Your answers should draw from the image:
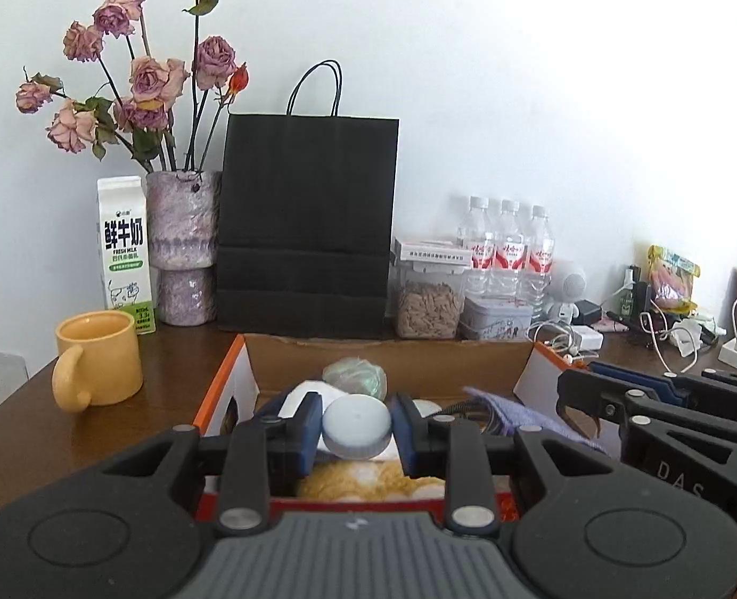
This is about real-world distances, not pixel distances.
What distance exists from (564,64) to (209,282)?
2.585 ft

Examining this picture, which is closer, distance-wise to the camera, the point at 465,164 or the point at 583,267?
the point at 465,164

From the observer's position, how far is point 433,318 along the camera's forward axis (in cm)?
60.9

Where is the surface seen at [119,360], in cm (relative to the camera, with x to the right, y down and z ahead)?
(-25.6, 6.2, 34.9)

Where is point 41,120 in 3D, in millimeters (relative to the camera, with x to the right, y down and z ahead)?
(-665, -372, 542)

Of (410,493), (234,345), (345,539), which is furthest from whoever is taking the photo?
(234,345)

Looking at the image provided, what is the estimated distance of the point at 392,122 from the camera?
0.52m

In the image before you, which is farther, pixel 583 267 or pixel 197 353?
pixel 583 267

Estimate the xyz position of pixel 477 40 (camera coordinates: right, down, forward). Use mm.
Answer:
(206, -482, 606)

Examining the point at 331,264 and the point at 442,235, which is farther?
the point at 442,235

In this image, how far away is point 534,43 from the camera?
614mm

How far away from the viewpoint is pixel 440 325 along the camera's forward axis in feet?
2.02

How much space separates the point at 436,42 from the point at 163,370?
68.6 cm

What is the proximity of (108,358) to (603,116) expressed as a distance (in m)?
0.94

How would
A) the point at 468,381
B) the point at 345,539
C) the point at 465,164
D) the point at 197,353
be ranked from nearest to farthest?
1. the point at 345,539
2. the point at 468,381
3. the point at 197,353
4. the point at 465,164

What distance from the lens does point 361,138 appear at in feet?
1.77

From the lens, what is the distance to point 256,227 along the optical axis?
55.8 centimetres

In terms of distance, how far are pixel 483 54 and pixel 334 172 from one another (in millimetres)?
385

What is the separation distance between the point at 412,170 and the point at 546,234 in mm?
274

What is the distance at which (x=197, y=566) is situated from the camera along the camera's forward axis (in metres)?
0.04

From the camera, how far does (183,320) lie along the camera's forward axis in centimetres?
58.1

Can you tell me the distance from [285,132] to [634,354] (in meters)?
0.70

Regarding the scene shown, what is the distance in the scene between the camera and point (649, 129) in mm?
679
